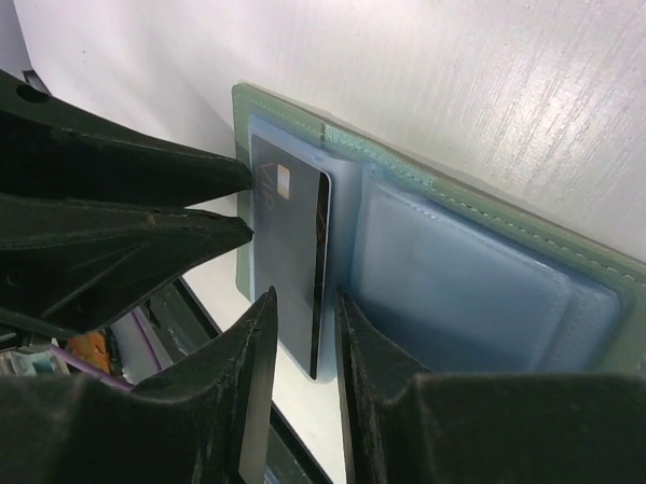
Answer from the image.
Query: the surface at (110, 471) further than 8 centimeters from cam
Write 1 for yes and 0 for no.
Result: 0
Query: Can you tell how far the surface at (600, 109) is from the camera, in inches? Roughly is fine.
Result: 3 inches
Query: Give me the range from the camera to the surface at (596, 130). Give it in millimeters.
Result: 78 millimeters
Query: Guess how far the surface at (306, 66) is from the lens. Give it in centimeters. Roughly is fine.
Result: 13 centimeters
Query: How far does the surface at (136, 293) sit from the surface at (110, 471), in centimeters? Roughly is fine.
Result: 14 centimeters
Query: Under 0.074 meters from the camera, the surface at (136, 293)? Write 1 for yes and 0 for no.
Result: 0
